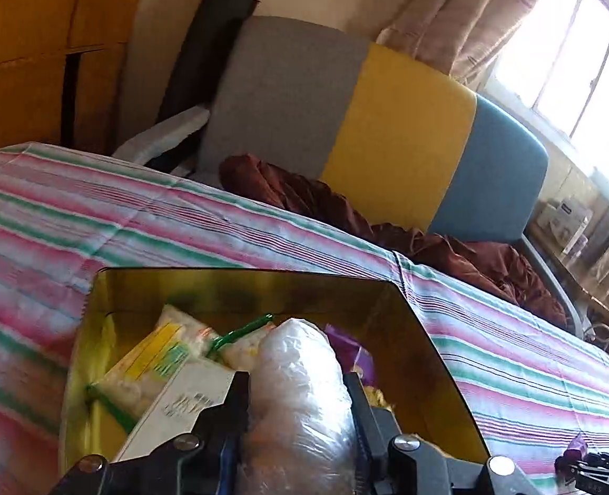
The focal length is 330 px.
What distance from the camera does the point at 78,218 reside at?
0.322 metres

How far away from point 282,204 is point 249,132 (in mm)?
482

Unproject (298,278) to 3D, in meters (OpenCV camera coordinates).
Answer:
(-0.005, 0.028, 0.284)

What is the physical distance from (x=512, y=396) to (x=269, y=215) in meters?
0.408

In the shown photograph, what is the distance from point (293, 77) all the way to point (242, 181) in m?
0.530

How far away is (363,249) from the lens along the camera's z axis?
0.457m

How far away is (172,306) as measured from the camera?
248 mm

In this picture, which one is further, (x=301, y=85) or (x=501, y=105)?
(x=501, y=105)

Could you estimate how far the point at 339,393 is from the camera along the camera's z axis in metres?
0.094

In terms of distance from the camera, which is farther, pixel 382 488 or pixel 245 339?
pixel 245 339

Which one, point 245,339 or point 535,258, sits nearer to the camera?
point 245,339

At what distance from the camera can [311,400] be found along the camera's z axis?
3.44 inches

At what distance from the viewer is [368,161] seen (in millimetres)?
927

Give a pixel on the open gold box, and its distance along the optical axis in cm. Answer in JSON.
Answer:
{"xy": [429, 343], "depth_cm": 25.9}

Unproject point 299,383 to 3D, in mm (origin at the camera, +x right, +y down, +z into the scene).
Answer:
(-1, 42, 93)

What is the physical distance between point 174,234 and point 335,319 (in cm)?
20.5

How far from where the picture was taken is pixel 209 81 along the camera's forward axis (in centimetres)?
90.3

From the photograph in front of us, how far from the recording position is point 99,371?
192 mm
